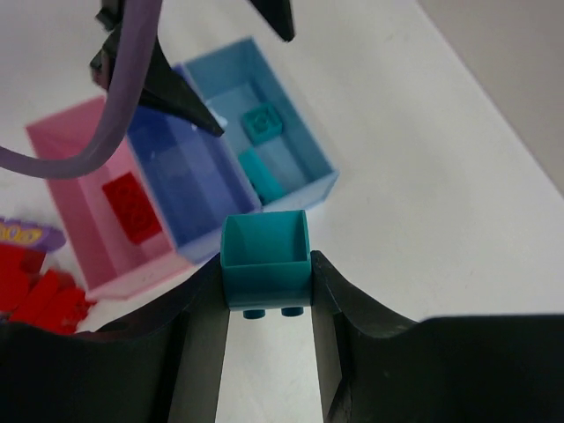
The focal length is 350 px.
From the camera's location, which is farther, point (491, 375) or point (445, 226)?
point (445, 226)

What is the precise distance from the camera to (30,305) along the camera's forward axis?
0.296 metres

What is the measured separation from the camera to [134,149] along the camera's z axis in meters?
0.303

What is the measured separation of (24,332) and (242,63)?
36.6cm

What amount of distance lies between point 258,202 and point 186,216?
10.2cm

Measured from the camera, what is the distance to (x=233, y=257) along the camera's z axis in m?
0.129

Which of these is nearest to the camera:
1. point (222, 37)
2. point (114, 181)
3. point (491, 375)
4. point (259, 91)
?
point (491, 375)

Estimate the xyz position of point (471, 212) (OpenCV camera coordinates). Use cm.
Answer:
(20.2, -0.1, 37.2)

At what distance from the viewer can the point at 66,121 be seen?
314 millimetres

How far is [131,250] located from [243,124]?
0.172 metres

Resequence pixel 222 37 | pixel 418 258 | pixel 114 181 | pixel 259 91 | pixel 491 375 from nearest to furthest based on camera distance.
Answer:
pixel 491 375 < pixel 114 181 < pixel 418 258 < pixel 259 91 < pixel 222 37

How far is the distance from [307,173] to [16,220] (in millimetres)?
282

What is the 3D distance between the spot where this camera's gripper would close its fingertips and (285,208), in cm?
16.7

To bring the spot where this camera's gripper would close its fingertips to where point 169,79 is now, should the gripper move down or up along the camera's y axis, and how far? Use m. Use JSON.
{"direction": "up", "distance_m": 0.091}

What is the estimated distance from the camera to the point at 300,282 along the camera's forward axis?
12.4cm

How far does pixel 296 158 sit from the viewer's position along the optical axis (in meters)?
0.374

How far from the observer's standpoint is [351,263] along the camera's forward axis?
35.1 centimetres

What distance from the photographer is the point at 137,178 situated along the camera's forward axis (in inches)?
14.15

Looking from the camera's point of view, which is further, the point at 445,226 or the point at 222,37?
the point at 222,37

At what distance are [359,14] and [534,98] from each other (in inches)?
8.95

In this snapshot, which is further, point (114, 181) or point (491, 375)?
point (114, 181)

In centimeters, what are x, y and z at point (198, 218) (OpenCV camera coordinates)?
(-8.6, 0.5, 35.3)

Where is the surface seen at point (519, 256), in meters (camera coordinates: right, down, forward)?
(0.246, 0.044, 0.360)

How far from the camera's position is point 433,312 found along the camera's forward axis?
1.118ft

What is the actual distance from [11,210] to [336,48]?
401 mm

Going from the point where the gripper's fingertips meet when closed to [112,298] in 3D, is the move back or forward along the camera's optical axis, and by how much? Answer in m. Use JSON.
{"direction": "forward", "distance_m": 0.145}

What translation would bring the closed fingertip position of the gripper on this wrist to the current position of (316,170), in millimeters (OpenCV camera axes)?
(37, -61, 190)
